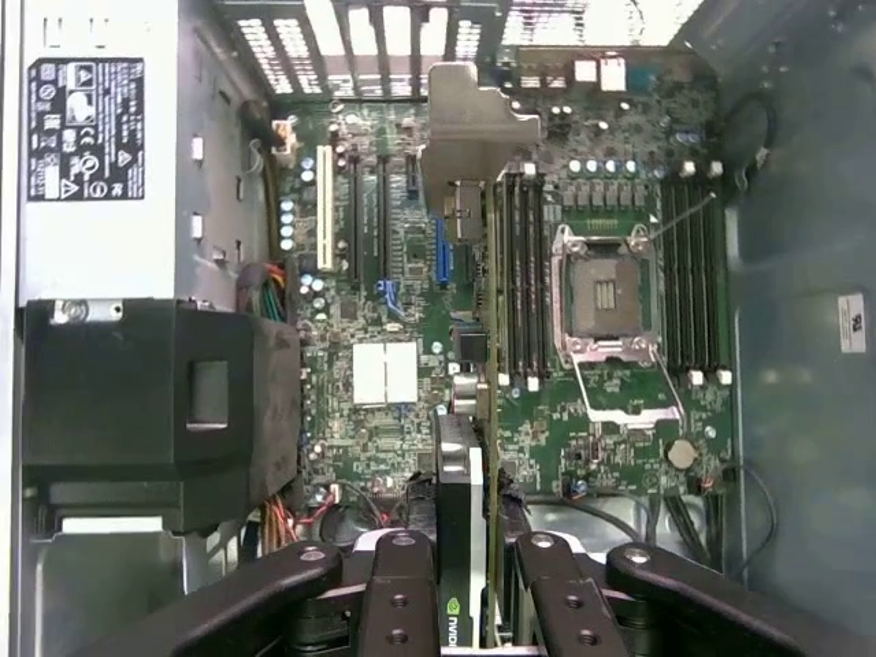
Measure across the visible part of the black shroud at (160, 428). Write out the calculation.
True size ≈ 9.4 cm
Edge pixels: (157, 514), (165, 299)
Apparent size = √((165 − 157)² + (514 − 299)²) = 215 px
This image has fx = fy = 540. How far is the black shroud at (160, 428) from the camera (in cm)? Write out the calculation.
Depth = focal length × true size ÷ apparent size = 540 × 9.4 ÷ 215 = 23.6 cm
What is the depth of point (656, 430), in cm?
38.4
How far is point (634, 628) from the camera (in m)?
0.094
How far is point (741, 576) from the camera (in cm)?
37.5
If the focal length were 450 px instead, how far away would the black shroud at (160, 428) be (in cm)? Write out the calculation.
Depth = focal length × true size ÷ apparent size = 450 × 9.4 ÷ 215 = 19.7 cm
